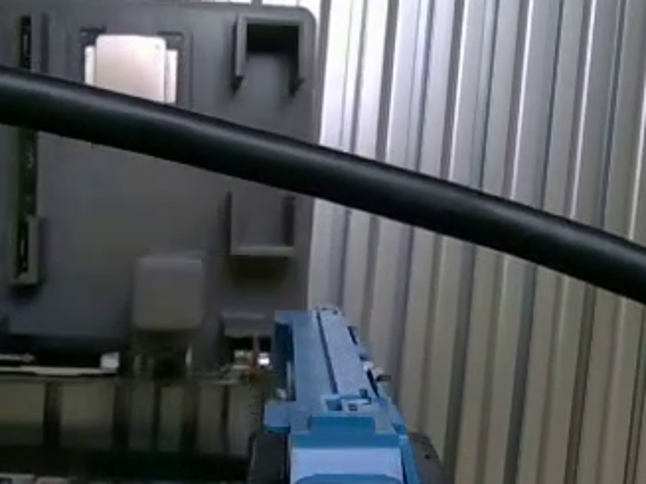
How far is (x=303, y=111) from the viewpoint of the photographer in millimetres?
450

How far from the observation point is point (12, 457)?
421 mm

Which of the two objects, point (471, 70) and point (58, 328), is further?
point (471, 70)

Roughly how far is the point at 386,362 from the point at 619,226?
6.61 inches

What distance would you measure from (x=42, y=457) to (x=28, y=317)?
7.9 centimetres

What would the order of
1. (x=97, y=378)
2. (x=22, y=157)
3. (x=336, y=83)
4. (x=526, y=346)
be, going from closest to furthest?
1. (x=97, y=378)
2. (x=22, y=157)
3. (x=336, y=83)
4. (x=526, y=346)

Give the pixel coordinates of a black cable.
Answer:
(479,212)

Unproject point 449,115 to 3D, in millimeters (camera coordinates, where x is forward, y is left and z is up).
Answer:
(472, -75, 75)

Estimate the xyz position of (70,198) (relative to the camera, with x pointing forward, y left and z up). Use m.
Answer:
(0.426, 0.141, 0.024)

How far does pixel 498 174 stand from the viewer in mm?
476

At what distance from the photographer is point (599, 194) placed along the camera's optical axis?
19.36 inches

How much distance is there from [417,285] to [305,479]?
36.1 centimetres

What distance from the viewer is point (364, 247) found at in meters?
0.464

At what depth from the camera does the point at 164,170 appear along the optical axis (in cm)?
43.4

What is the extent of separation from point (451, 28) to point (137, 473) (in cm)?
31.6

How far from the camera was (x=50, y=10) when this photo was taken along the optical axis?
1.373 feet

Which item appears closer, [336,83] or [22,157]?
[22,157]

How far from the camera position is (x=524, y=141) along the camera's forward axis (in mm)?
478
